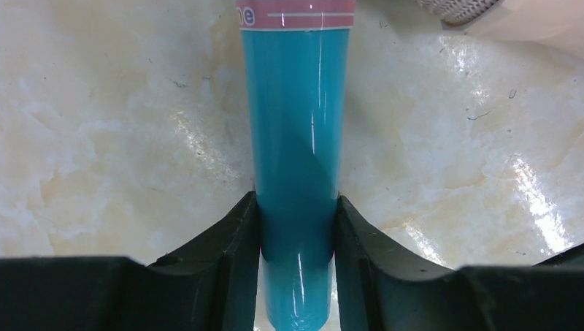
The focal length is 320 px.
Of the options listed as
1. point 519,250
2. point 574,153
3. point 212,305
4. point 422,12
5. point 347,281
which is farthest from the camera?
point 519,250

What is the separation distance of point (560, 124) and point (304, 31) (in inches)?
4.83

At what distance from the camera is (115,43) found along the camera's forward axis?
0.126m

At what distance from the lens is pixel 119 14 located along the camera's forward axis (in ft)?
0.400

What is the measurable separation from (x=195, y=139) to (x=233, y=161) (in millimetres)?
20

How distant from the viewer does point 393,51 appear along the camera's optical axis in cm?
12.4

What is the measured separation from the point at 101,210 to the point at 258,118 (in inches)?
4.24

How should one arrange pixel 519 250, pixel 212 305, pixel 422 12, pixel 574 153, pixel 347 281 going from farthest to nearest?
1. pixel 519 250
2. pixel 574 153
3. pixel 422 12
4. pixel 347 281
5. pixel 212 305

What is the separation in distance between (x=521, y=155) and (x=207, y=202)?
0.147 metres

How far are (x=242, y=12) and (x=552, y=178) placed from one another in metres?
0.154

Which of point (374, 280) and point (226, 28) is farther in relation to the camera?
point (226, 28)

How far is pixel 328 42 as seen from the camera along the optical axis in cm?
9.2

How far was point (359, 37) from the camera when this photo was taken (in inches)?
4.81

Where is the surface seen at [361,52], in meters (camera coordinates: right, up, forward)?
(0.028, 0.045, 0.125)

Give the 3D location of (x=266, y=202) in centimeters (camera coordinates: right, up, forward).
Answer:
(-1.0, -1.4, 11.9)

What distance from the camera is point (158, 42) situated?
0.126 meters

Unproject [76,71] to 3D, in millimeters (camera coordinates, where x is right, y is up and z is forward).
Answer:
(-90, 39, 131)

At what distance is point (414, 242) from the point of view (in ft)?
0.528

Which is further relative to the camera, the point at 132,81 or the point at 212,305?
the point at 132,81

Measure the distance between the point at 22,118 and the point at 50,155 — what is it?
0.019 metres

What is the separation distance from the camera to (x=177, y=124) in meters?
0.139

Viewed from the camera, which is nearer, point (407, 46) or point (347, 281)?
point (347, 281)

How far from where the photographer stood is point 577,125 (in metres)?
0.133
